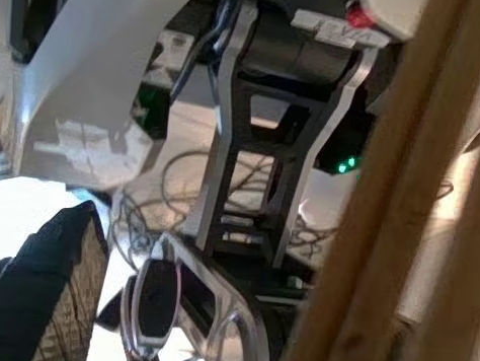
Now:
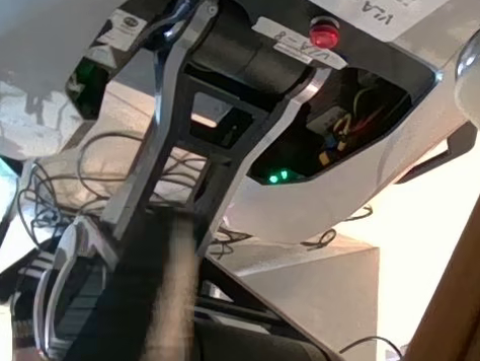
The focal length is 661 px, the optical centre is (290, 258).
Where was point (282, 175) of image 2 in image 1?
[349, 163]
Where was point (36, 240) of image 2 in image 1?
[135, 267]
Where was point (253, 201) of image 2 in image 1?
[329, 194]
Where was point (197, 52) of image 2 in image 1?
[246, 57]
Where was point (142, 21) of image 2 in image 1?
[190, 38]
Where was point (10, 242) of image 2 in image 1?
[112, 273]
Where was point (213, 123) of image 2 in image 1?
[274, 123]
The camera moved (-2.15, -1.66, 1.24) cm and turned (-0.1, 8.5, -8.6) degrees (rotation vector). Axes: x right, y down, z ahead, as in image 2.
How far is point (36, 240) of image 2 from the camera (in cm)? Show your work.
Match in image 1: (135, 267)
Lens distortion: small
Corrected for the turn = (135, 267) rotated by (0.1, -8.5, 8.6) degrees = (28, 234)
Disparity in x = 28 - 36 = -8 px, too small to triangulate
Depth by eye: about 159.0 cm
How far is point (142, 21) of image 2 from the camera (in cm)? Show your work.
Match in image 1: (190, 38)
Lens distortion: small
Corrected for the turn = (190, 38) rotated by (0.1, -8.5, 8.6) degrees = (123, 10)
Disparity in x = 123 - 142 = -19 px
Pixels from centre = 123 - 290 = -167 px
Depth = (focal length * move right - pixels from centre * move ahead) / disparity = (661 * (-2.15) - (-167) * 1.24) / (-19) = (-1421.15 - (-207.08)) / (-19) = -1214.07 / (-19) = 63.9 cm
